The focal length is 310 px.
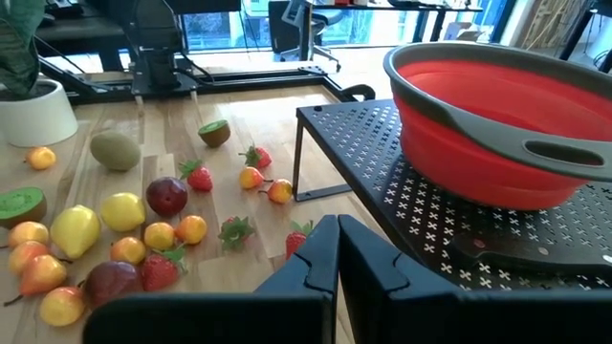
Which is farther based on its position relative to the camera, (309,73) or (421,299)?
(309,73)

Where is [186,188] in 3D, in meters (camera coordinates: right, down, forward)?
(-0.175, 0.023, 0.430)

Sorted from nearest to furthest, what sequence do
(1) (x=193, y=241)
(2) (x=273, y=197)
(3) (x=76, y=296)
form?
(3) (x=76, y=296) < (1) (x=193, y=241) < (2) (x=273, y=197)

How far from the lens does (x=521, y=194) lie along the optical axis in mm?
210

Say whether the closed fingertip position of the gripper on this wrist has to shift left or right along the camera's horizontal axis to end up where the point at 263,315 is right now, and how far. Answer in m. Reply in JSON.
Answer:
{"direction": "left", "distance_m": 0.016}

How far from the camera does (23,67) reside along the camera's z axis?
1.441 ft

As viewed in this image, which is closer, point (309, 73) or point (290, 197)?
point (290, 197)

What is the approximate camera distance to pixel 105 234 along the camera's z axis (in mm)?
353

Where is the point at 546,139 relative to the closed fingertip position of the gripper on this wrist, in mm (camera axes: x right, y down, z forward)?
(108, -35, 47)

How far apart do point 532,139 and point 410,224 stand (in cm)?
9.0

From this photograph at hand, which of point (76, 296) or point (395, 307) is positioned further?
point (76, 296)

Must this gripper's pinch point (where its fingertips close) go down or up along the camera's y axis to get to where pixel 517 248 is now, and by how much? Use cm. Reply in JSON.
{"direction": "down", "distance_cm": 2.9}

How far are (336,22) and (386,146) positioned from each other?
3.46m

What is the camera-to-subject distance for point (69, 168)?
0.45 m

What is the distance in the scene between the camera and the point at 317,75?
2.607ft

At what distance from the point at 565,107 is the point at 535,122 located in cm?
2.6

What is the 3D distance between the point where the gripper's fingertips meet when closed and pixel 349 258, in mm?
26

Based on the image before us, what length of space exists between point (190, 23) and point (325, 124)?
356.7cm

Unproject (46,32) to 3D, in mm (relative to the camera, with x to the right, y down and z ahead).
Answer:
(-660, -345, 762)

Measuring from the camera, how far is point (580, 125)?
0.26 m

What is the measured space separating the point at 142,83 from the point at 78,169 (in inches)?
10.78

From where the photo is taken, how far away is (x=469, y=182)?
21.5cm

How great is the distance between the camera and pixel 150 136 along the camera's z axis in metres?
0.53

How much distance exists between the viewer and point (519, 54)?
11.87 inches

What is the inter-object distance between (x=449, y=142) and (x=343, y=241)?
0.14 m

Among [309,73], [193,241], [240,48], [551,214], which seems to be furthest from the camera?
[240,48]

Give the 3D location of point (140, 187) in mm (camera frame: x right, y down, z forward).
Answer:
(-238, 21, 426)
